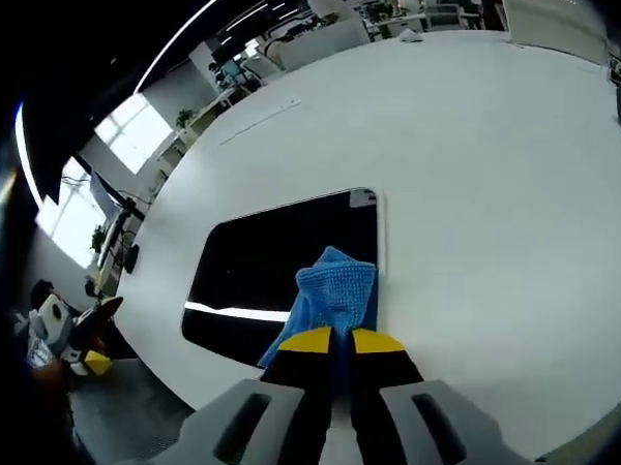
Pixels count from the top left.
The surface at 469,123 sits 18 centimetres from the camera.
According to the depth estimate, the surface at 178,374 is 18 centimetres from the camera.
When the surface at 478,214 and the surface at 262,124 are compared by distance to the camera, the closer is the surface at 478,214.
